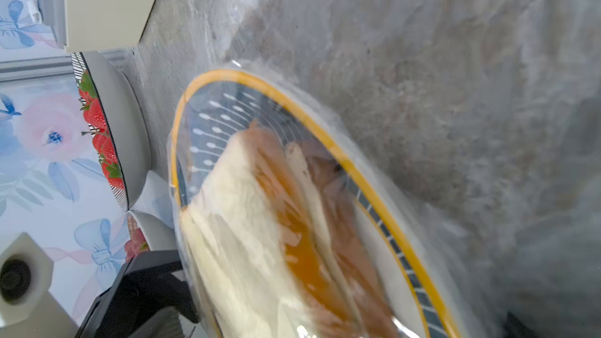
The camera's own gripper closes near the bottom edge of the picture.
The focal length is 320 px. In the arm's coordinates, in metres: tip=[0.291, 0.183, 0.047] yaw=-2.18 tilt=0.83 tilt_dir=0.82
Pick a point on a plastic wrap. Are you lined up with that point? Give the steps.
Plastic wrap: pixel (332, 306)
Where the gripper would land if lowered straight down: (345, 322)
Offset right in the image ≈ -0.006 m
Offset up in the image ≈ 0.002 m
Image right, in the arm's axes = (cos(yaw), sin(yaw)) = (cos(-2.18), sin(-2.18)) = (-0.572, -0.820)
Image up, in the arm's axes = (-sin(yaw), cos(yaw)) = (0.820, -0.572)
Move = offset right × image right + offset up × image up = -0.006 × (-0.572, -0.820) + 0.002 × (0.820, -0.572) = (0.005, 0.004) m
Goal = tip + move = (0.291, 0.183) + (0.005, 0.004) = (0.296, 0.187) m
Distance to move = √(0.005² + 0.004²) = 0.006 m
Lined up (within 0.02 m)? 0.006 < 0.02, so yes
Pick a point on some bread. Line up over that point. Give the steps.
Bread: pixel (288, 323)
Where the gripper would land if lowered straight down: (345, 322)
Offset right in the image ≈ -0.019 m
Offset up in the image ≈ -0.008 m
Image right, in the arm's axes = (cos(yaw), sin(yaw)) = (cos(-2.18), sin(-2.18)) = (-0.572, -0.820)
Image up, in the arm's axes = (-sin(yaw), cos(yaw)) = (0.820, -0.572)
Move = offset right × image right + offset up × image up = -0.019 × (-0.572, -0.820) + (-0.008) × (0.820, -0.572) = (0.004, 0.020) m
Goal = tip + move = (0.291, 0.183) + (0.004, 0.020) = (0.295, 0.203) m
Distance to move = √(0.004² + 0.020²) = 0.02040 m
Lined up already (within 0.02 m)? 0.02040 ≥ 0.02, so no
